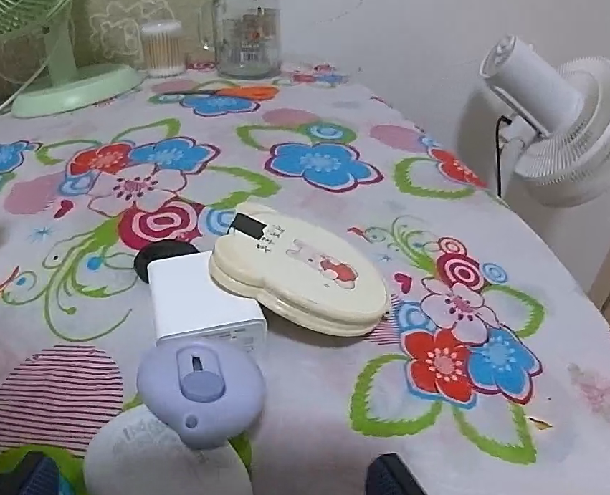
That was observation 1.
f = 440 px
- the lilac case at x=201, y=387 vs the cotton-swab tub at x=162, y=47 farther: the cotton-swab tub
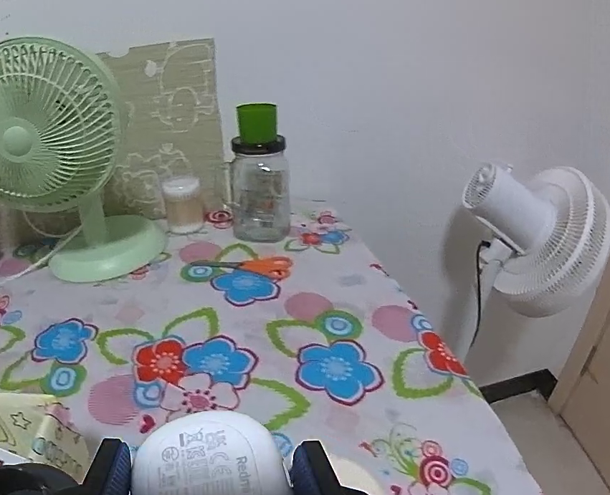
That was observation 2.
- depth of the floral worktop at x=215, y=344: 0.421 m
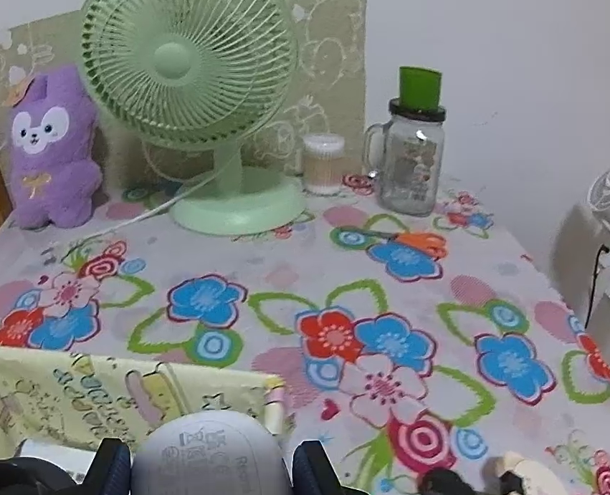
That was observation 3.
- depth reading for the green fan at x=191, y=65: 0.366 m
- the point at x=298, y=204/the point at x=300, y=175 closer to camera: the point at x=298, y=204
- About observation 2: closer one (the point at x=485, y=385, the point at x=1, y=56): the point at x=1, y=56
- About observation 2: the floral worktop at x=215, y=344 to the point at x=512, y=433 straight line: 1.178 m
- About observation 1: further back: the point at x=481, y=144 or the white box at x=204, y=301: the point at x=481, y=144
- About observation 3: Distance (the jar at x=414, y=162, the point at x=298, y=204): 0.158 m
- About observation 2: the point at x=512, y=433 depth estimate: 1.196 m
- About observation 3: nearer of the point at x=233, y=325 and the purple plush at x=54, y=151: the point at x=233, y=325
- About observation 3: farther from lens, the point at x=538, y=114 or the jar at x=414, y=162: the point at x=538, y=114
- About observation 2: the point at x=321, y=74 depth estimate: 0.681 m
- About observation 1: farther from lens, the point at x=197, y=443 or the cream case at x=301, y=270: the cream case at x=301, y=270
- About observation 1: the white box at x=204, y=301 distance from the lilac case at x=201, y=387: 0.045 m
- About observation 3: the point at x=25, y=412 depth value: 0.222 m
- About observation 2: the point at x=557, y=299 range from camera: 0.656 m
